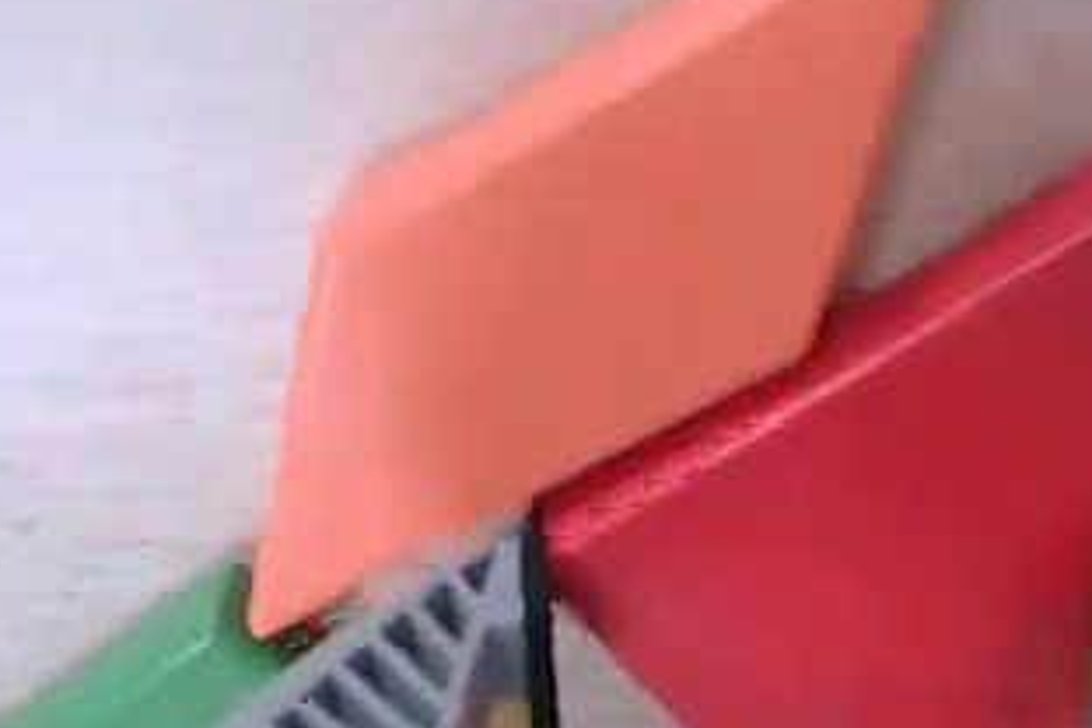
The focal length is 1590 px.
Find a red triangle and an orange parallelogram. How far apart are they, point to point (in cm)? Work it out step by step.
Red triangle: at (946, 544), depth ≈ 11.7 cm
Orange parallelogram: at (600, 285), depth ≈ 10.7 cm
Difference across the image ≈ 3.1 cm
Depth difference = 11.7 - 10.7 = 1.0 cm
Distance = √(difference across the image² + depth difference²) = √(3.1² + 1.0²) = 3.3 cm
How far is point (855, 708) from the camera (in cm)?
12.4
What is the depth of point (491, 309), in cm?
10.7
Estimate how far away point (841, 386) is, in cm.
10.9
